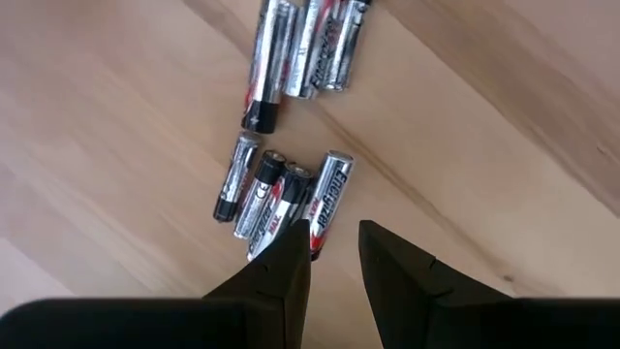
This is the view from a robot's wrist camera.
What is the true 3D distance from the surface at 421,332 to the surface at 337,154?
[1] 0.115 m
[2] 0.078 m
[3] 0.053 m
2
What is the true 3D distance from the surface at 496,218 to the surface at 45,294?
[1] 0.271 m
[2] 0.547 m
1
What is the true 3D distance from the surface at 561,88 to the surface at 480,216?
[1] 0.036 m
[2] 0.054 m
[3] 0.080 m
2
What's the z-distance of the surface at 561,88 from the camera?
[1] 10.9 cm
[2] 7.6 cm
1
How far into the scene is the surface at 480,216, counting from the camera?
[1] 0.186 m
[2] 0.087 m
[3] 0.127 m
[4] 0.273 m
3
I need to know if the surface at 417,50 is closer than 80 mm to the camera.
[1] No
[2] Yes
1
